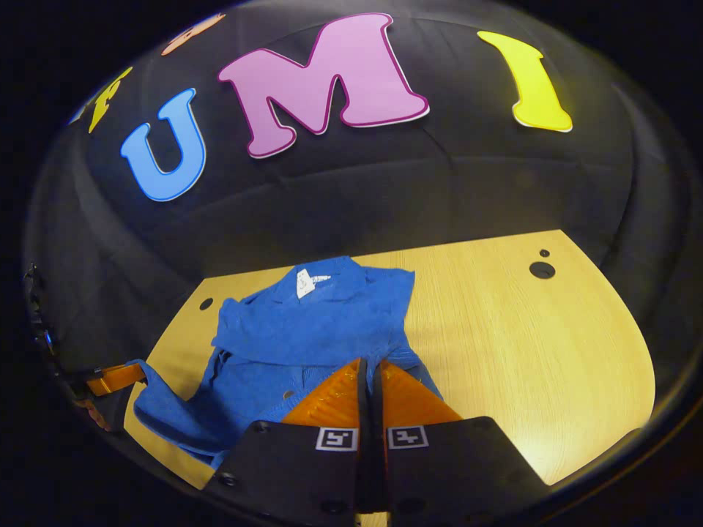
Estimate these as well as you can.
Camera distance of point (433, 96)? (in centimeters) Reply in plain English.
In camera coordinates, point (433, 96) has a depth of 28.2 cm.
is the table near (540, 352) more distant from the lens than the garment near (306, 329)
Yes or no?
no
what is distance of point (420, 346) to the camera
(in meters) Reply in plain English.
Point (420, 346) lies at roughly 0.317 m from the camera.
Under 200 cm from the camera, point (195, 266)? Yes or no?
yes
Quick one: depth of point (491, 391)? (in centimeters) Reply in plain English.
The estimated depth of point (491, 391) from the camera is 21.5 cm.
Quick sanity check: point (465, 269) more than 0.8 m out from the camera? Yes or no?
no
